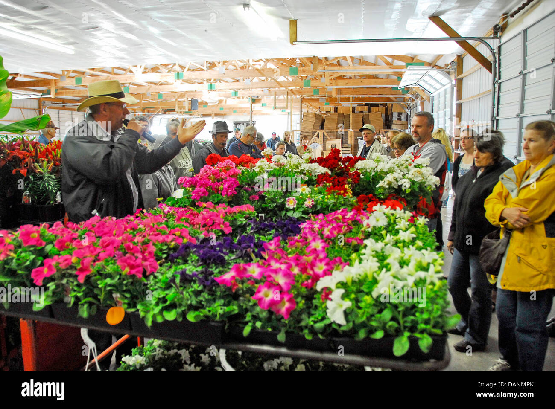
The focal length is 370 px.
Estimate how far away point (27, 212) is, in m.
3.40
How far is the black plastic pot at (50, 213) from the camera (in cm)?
334.2
